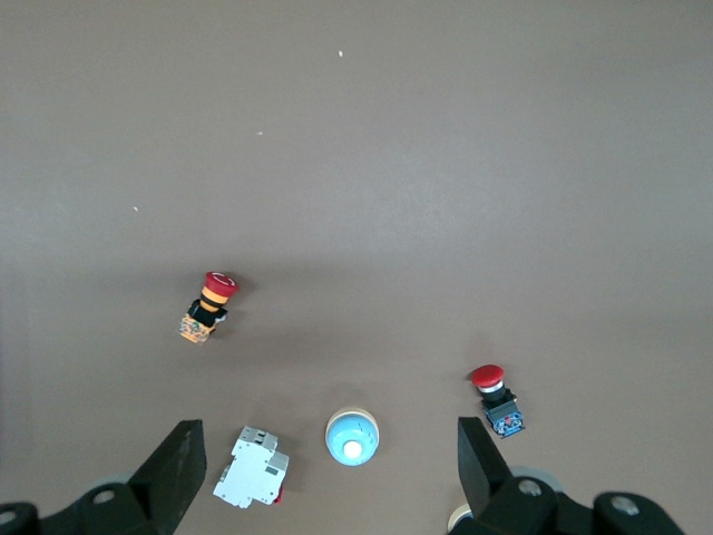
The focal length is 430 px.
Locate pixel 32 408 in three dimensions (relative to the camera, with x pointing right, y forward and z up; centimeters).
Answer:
(-38.8, 50.9, -16.6)

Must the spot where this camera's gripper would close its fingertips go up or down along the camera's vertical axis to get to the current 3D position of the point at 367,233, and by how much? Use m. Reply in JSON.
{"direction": "up", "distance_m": 0.101}

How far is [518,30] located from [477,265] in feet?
0.890

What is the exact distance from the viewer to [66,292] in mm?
498

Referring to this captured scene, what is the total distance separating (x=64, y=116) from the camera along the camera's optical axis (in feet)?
1.576

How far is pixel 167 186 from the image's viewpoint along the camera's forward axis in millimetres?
490

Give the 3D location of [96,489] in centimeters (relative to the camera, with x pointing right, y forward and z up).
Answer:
(-6.4, 10.4, -5.4)

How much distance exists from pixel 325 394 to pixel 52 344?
12.86 inches

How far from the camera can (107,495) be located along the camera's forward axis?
0.103 m

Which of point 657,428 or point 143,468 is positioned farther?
point 657,428

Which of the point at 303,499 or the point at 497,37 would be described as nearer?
the point at 497,37

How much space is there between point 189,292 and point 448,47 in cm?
40.9

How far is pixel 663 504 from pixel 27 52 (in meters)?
0.926

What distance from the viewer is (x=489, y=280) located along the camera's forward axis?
0.510 m

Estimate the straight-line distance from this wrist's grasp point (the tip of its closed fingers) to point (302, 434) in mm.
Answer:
389

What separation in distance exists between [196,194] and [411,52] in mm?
292

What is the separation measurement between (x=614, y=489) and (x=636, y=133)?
0.438 metres

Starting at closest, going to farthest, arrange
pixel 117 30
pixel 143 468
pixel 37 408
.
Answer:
pixel 143 468, pixel 117 30, pixel 37 408

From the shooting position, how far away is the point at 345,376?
517 millimetres

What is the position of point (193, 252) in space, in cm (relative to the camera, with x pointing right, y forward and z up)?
(-19.2, 49.8, 1.9)

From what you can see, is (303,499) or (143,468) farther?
(303,499)

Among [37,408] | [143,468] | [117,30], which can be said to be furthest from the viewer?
[37,408]

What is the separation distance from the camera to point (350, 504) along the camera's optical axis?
0.532m

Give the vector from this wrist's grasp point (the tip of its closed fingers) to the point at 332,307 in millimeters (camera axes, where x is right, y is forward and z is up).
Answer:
(-20, 345, 15)

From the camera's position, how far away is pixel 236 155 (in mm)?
490

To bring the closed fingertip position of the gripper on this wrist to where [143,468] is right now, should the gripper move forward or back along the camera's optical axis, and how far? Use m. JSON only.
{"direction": "back", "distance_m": 0.048}

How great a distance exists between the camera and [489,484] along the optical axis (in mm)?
113
